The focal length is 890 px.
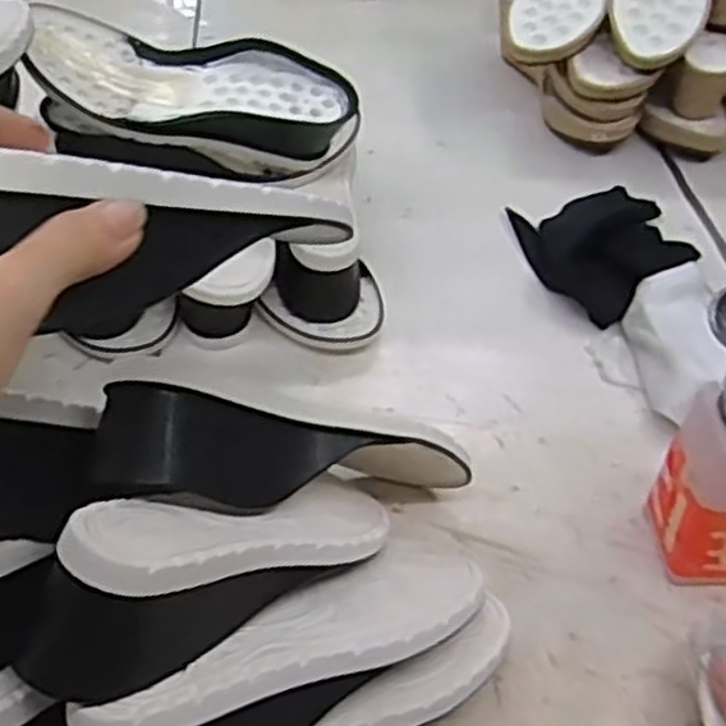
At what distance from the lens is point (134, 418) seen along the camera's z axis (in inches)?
15.28

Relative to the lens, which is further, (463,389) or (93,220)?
(463,389)

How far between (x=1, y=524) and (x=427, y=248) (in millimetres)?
413

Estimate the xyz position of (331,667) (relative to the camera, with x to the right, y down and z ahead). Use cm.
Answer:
(-1.3, 12.5, 38.1)

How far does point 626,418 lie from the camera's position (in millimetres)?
587

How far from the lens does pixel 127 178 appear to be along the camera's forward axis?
0.284 m

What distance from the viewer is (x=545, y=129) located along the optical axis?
2.699 feet

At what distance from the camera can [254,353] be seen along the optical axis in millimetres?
600

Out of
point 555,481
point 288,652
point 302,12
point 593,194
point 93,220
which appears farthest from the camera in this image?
point 302,12

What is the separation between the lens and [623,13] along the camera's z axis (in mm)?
735

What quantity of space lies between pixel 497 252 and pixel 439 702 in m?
0.380

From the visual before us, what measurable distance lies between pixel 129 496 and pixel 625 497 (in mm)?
310

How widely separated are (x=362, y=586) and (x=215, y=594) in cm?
7.2

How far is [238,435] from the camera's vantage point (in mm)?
405

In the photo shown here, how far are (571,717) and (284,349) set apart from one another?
281mm

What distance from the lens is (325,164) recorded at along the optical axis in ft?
2.061

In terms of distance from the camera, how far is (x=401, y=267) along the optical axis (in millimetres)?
661

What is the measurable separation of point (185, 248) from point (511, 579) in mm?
274

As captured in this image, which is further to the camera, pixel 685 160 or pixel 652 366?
pixel 685 160

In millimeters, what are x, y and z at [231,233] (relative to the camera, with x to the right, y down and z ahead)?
(-51, -51, 344)

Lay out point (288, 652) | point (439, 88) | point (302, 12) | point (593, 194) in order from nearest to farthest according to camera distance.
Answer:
point (288, 652) → point (593, 194) → point (439, 88) → point (302, 12)

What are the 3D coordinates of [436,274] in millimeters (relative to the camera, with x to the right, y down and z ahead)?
(54, -67, 661)
